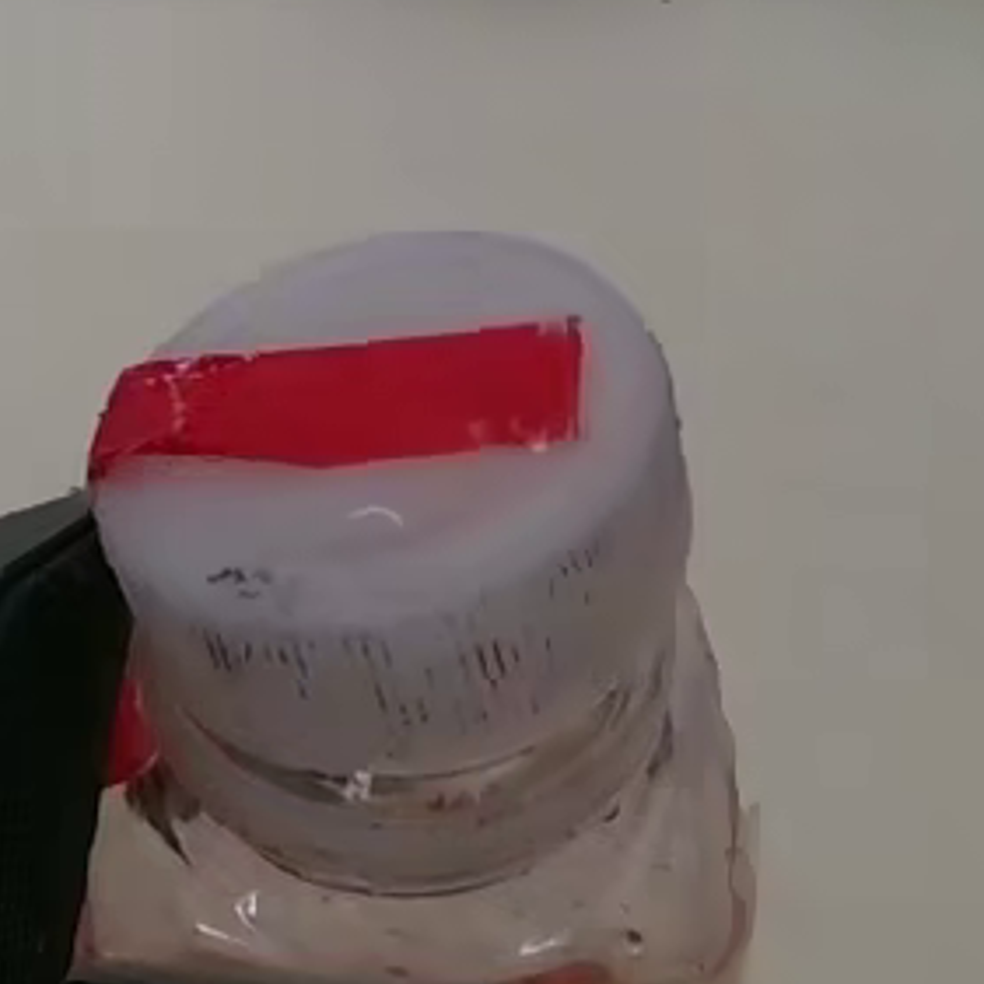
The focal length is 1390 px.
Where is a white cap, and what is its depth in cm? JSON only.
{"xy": [404, 660], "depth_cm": 8.0}
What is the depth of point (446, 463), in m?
0.084
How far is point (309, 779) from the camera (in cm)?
8.6
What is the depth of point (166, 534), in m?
0.084
